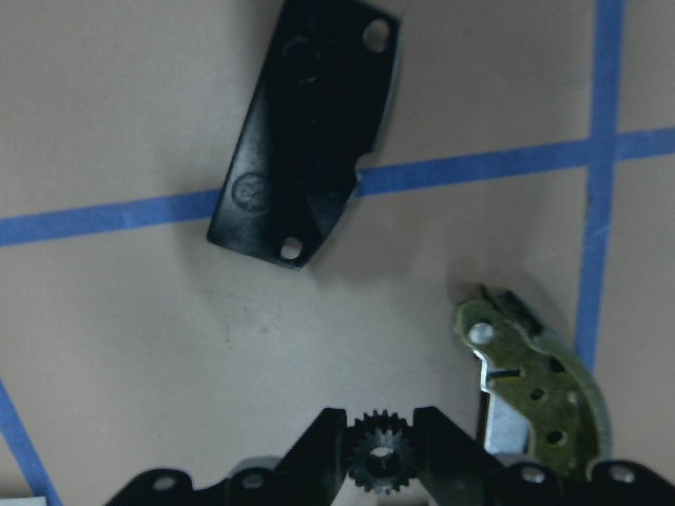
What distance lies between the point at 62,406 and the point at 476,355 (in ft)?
0.554

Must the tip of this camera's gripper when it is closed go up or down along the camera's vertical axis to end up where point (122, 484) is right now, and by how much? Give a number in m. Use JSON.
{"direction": "down", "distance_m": 0.046}

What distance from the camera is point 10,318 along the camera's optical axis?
182 mm

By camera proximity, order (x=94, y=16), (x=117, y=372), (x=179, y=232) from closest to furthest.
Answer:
1. (x=94, y=16)
2. (x=179, y=232)
3. (x=117, y=372)

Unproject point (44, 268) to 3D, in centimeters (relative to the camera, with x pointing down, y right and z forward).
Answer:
(0.5, -10.6, 17.6)

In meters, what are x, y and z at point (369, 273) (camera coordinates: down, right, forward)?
(0.007, 0.011, 0.188)

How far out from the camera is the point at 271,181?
161 mm

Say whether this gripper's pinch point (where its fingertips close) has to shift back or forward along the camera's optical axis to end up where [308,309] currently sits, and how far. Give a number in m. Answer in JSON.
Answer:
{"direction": "forward", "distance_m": 0.032}

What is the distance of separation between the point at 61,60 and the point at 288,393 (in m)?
0.146

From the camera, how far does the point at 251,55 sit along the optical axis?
0.154 meters

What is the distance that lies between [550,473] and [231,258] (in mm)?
123

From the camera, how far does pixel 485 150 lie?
0.173 meters

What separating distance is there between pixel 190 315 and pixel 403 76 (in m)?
0.117

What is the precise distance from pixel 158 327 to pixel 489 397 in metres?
0.136

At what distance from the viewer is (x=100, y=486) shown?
0.218 metres

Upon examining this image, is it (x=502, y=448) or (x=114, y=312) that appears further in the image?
(x=502, y=448)

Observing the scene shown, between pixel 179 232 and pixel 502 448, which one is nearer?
pixel 179 232

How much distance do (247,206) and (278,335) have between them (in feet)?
0.192

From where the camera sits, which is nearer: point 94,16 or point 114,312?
point 94,16

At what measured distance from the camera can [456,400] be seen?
0.215 m

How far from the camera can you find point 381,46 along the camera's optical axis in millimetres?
149

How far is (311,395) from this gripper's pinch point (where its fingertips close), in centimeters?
5.4

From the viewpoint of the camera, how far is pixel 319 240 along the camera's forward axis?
6.72 inches

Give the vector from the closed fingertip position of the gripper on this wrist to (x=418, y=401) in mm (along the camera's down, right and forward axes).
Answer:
(6, 22, 54)

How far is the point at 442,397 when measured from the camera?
0.214 meters

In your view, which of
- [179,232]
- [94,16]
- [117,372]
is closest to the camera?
[94,16]

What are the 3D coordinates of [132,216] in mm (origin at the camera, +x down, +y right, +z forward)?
(-13, -73, 171)
